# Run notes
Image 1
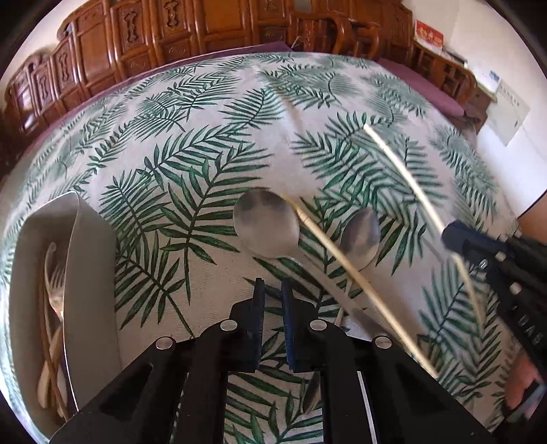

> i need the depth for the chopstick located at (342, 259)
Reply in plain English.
Its depth is about 13.8 centimetres.
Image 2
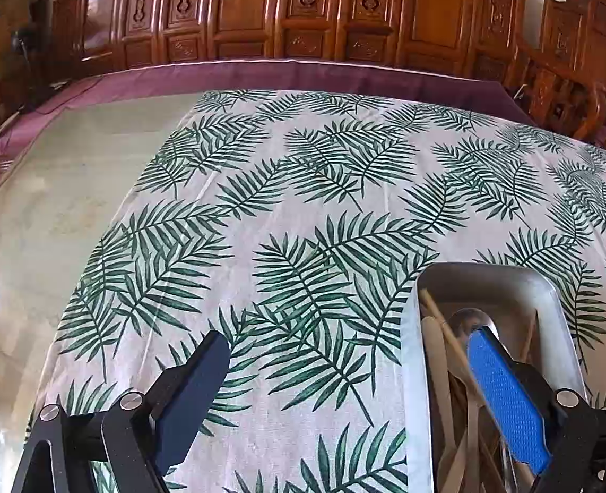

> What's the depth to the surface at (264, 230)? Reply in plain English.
31.5 centimetres or so.
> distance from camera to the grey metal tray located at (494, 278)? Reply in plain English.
Roughly 22.1 centimetres from the viewpoint.
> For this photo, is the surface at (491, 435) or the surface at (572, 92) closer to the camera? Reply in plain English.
The surface at (491, 435), it seems.
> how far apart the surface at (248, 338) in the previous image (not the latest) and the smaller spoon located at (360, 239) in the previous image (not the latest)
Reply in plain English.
Best guess: 10.9 centimetres.
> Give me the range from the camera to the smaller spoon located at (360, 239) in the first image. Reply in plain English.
14.4 centimetres, roughly.
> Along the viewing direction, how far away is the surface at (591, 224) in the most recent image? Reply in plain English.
Roughly 32.5 centimetres.
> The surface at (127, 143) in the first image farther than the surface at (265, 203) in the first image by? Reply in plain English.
by 5.6 centimetres
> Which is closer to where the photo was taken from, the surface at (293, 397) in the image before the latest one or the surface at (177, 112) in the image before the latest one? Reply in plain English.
Going with the surface at (293, 397) in the image before the latest one.
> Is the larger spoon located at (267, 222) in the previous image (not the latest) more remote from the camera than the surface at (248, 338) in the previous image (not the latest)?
Yes.
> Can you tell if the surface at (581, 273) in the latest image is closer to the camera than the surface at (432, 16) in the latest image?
Yes.
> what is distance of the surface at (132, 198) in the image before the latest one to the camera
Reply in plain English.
Estimated at 16.1 centimetres.
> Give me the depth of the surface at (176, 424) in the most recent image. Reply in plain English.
7.7 centimetres from the camera.
